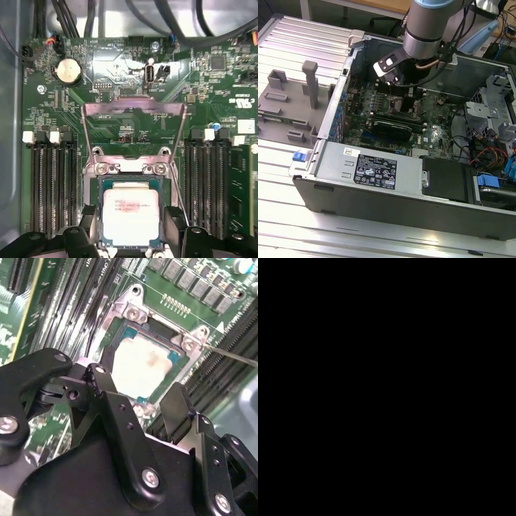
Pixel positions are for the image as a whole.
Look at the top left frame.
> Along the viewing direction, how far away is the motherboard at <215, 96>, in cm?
Around 17.9 centimeters
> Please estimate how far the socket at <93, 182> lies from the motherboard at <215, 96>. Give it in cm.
Around 12.3 centimeters
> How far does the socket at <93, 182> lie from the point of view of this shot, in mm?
Around 172 millimeters
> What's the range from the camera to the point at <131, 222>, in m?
Around 0.165 meters
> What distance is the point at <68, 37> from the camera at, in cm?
Around 19.0 centimeters
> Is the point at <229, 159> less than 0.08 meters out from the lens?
No
